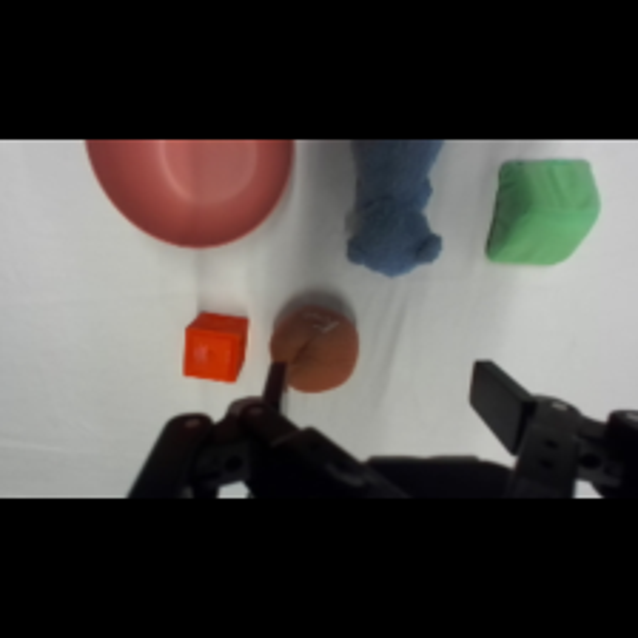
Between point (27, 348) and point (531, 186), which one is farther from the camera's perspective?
point (27, 348)

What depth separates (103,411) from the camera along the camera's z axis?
0.429 m

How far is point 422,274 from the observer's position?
0.371 meters

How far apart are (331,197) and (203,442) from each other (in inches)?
11.86

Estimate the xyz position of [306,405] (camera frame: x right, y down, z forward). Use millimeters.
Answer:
(-16, 106, 421)

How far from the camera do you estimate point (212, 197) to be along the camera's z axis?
1.149ft

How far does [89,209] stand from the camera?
1.172 feet

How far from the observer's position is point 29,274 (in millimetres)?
379

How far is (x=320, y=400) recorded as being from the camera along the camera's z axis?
1.373 feet

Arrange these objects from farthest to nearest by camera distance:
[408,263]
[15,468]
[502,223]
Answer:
1. [15,468]
2. [502,223]
3. [408,263]

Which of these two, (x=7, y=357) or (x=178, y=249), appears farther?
(x=7, y=357)

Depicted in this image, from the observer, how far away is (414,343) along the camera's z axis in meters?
0.394

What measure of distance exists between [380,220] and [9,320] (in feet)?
1.403

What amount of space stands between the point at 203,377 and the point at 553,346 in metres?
0.391

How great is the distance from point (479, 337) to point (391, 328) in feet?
0.331

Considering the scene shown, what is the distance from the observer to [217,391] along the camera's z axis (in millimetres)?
418

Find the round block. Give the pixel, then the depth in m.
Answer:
(317, 343), 0.333 m

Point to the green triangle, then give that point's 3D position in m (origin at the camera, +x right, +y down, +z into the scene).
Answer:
(542, 212), at (0.196, -0.094, 0.302)

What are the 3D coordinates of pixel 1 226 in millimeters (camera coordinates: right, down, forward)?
(-335, -98, 364)

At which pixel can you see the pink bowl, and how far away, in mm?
(192, 186), 347 mm
